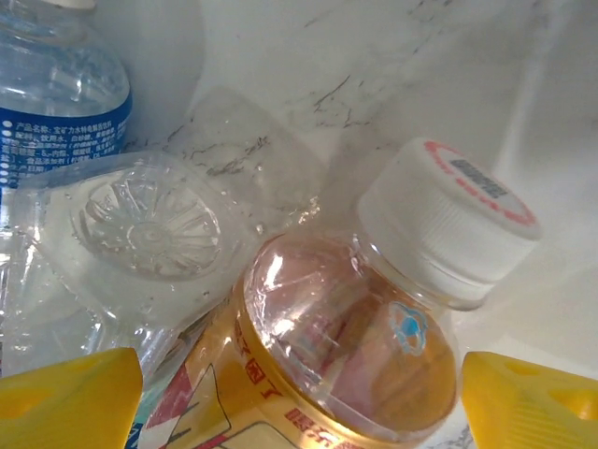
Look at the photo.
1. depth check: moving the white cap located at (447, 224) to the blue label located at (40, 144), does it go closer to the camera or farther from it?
Farther
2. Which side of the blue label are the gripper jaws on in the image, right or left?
Right
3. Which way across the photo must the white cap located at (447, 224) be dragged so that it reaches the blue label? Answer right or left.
Left
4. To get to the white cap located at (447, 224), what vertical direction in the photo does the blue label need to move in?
Down
